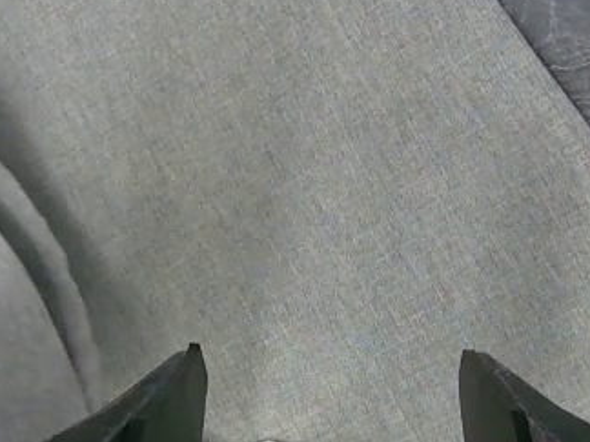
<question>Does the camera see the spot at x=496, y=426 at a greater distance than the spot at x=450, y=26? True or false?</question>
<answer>false</answer>
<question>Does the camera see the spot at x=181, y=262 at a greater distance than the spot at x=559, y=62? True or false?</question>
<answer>true</answer>
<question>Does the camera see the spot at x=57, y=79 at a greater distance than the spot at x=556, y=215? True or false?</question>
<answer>true</answer>
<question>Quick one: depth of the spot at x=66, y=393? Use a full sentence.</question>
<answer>The spot at x=66, y=393 sits 28.9 centimeters from the camera.</answer>
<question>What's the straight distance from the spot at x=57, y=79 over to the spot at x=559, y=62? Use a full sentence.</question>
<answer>The direct distance between the spot at x=57, y=79 and the spot at x=559, y=62 works out to 21.3 centimeters.</answer>
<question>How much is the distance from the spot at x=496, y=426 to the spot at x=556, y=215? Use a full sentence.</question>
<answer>The 3D distance between the spot at x=496, y=426 and the spot at x=556, y=215 comes to 15.9 centimeters.</answer>
